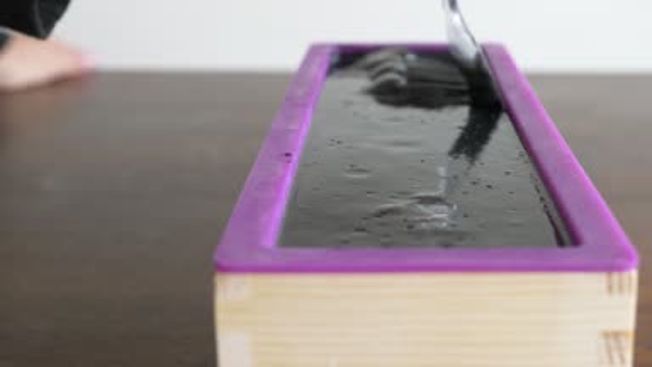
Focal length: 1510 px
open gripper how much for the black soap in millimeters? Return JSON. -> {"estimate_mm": 70}
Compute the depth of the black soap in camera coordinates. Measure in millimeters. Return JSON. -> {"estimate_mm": 433}
